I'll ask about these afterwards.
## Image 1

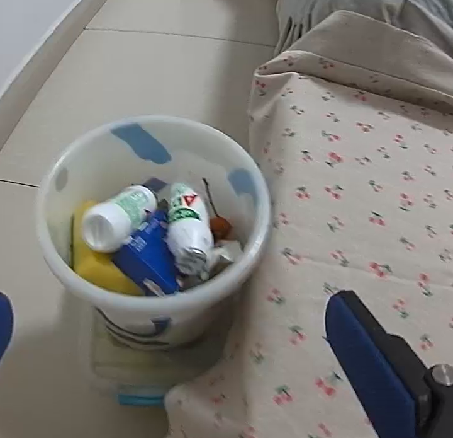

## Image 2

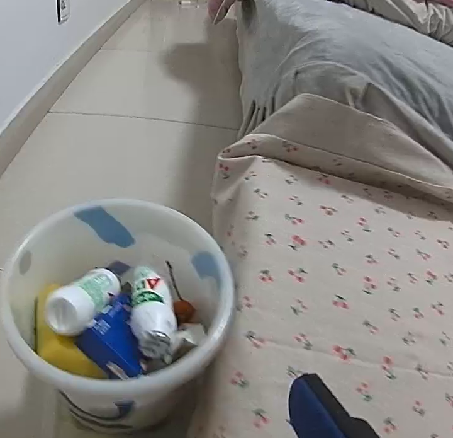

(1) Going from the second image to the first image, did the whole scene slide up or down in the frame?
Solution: up
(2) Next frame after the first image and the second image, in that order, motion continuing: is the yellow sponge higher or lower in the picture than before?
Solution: lower
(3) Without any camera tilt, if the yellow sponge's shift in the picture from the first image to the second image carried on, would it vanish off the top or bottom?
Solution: bottom
